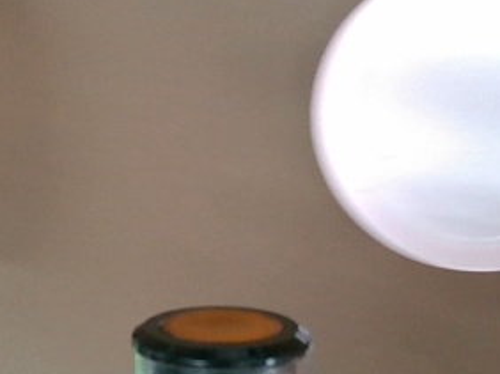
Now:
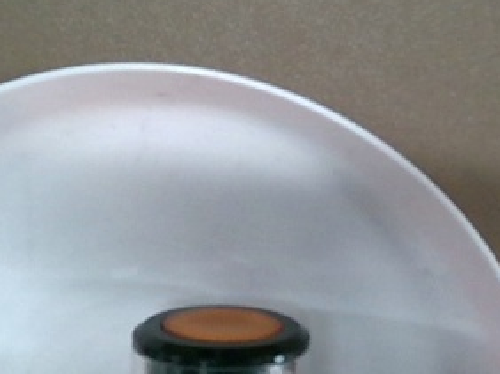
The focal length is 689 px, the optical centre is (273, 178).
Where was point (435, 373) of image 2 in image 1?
out of view
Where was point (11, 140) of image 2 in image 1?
out of view
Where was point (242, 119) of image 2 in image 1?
out of view
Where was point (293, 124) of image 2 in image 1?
out of view
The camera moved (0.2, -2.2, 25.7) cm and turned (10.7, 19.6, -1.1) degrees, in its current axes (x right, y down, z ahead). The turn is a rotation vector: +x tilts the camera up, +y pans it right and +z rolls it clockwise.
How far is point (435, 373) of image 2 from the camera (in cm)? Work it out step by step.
Match in image 1: out of view, so can't triangulate
Depth by eye: about 16.1 cm
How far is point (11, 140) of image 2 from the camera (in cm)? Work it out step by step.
Match in image 1: out of view, so can't triangulate
Depth by eye: about 15.6 cm
